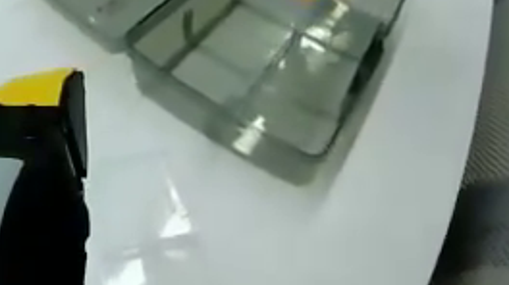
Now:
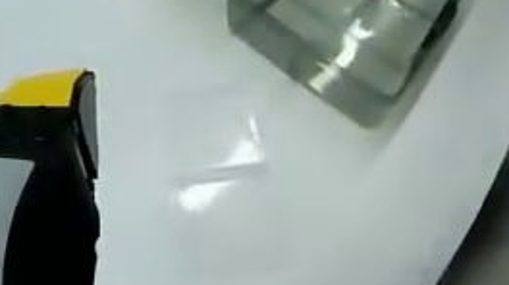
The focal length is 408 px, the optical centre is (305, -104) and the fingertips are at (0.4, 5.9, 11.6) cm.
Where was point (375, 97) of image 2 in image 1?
[302, 154]
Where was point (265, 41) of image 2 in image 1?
[176, 103]
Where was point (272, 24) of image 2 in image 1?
[180, 86]
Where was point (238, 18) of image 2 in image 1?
[145, 79]
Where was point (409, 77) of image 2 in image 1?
[339, 127]
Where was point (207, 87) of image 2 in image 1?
[120, 156]
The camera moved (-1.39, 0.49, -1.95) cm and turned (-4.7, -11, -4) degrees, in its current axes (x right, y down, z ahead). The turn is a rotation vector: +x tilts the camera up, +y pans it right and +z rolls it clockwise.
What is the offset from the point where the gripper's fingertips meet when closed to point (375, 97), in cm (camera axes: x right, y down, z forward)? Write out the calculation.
Match in image 1: (302, 154)
Lens distortion: too large to triangulate
Estimated depth ~ 17.6 cm
Right of the camera ~ 3.3 cm
Down from the camera ~ 9.6 cm
From the fingertips = (right, down, depth) - fingertips = (3.3, 9.6, 17.6) - (0.4, 5.9, 11.6) = (2.9, 3.7, 6.0) cm
Would the fingertips close on that exact spot? no
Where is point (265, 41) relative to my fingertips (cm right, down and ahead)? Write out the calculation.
Match in image 1: (176, 103)
Lens distortion: too large to triangulate
Estimated depth ~ 21.8 cm
Right of the camera ~ -2.3 cm
Down from the camera ~ 8.2 cm
From the fingertips = (right, down, depth) - fingertips = (-2.3, 8.2, 21.8) - (0.4, 5.9, 11.6) = (-2.7, 2.3, 10.2) cm
Would the fingertips close on that exact spot? no
